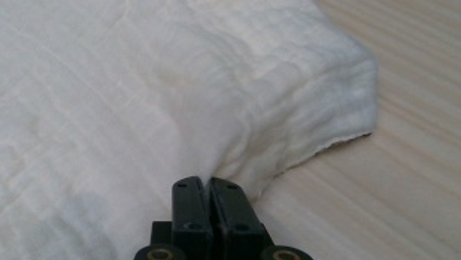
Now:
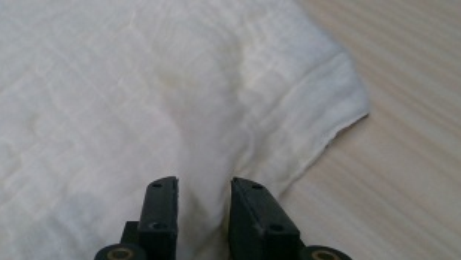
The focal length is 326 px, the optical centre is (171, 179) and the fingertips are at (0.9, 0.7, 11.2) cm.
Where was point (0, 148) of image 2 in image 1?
[4, 151]
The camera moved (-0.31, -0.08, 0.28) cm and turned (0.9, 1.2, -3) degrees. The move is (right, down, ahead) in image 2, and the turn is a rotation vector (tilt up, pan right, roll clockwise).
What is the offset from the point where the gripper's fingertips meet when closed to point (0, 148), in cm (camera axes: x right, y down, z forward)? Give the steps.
Same point in image 1: (4, 151)
Lens distortion: small
Corrected for the turn = (4, 151) rotated by (-0.9, -1.2, 3) degrees = (-3, 147)
Parallax in x = -3 - 0 = -3 px, too small to triangulate
Depth ≈ 12.8 cm
Right of the camera = (x - centre x) · depth / focal length = (0 - 171) · 12.8 / 326 = -6.7 cm
Down from the camera = (y - centre y) · depth / focal length = (148 - 179) · 12.8 / 326 = -1.2 cm
Offset = (right, down, depth) - fingertips = (-6.7, -1.2, 12.8) - (0.9, 0.7, 11.2) = (-7.6, -1.9, 1.6) cm
If I closed now, would that point be between the fingertips? no
